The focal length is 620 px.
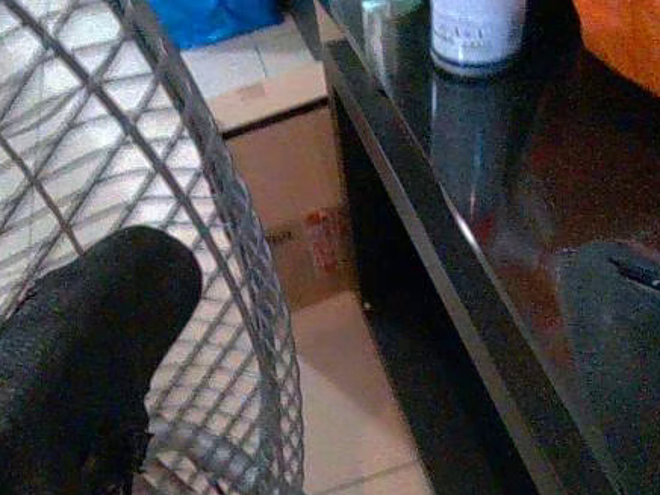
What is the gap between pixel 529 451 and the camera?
35.1 centimetres

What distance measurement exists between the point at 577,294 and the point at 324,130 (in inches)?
32.96

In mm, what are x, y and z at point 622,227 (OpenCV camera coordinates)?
(159, -11, 337)

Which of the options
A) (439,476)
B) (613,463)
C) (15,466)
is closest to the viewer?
(15,466)

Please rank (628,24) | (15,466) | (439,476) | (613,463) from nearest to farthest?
(15,466) → (613,463) → (628,24) → (439,476)

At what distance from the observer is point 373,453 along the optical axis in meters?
0.89

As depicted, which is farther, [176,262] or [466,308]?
[466,308]

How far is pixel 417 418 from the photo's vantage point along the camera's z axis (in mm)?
862

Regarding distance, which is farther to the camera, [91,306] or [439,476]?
[439,476]

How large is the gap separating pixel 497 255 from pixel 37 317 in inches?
12.30

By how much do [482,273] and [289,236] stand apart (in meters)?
0.52

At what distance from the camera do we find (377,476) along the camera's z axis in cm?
87.5

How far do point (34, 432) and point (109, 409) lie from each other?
0.48 inches

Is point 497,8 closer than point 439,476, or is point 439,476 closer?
point 497,8

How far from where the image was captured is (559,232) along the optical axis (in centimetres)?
34.9

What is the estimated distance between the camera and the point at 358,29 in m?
0.57

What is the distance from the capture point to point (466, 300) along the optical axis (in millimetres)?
413

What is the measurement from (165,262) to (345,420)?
33.94 inches

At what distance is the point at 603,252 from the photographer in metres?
0.10

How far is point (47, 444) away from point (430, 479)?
82.6 cm

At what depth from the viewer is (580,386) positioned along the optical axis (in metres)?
0.10

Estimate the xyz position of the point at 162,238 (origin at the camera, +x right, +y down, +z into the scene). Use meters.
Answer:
(-0.027, -0.001, 0.098)

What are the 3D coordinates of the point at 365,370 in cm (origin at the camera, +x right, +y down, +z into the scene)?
(5.3, 18.6, 94.9)
